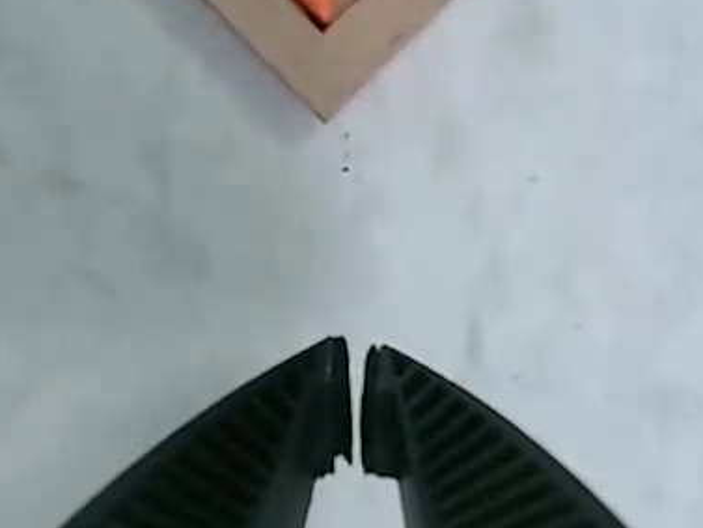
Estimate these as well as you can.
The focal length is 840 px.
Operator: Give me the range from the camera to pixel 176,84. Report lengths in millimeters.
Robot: 143 mm or so.
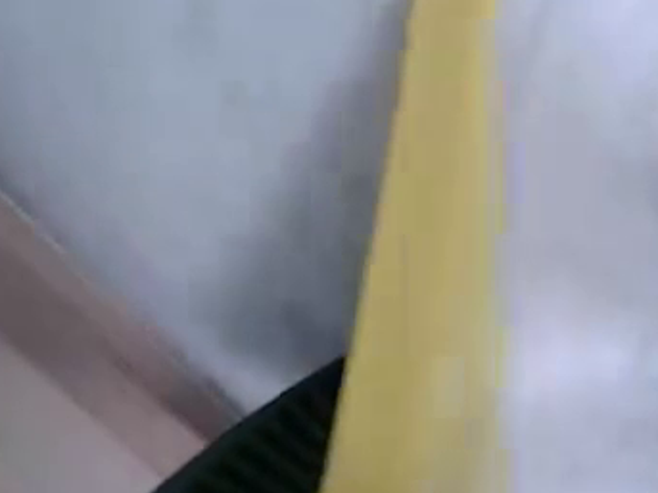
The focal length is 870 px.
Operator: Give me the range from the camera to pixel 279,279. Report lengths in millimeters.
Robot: 118 mm or so.
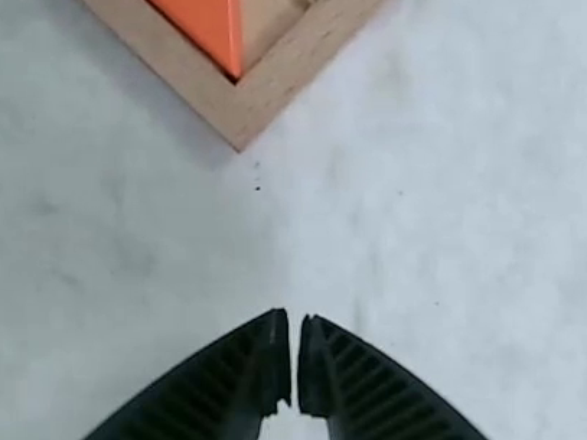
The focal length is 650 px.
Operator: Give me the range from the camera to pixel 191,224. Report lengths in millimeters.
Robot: 149 mm or so.
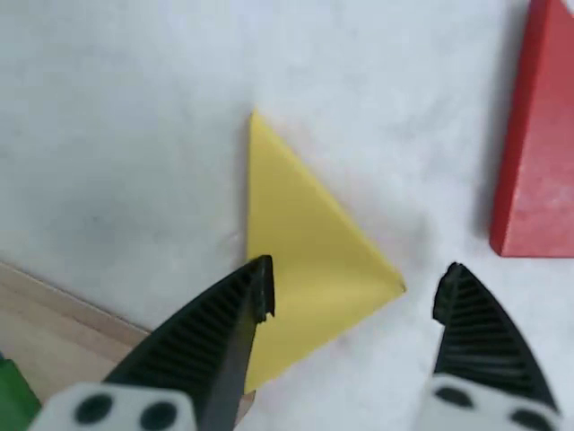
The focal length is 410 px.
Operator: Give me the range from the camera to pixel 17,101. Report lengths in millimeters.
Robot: 121 mm or so.
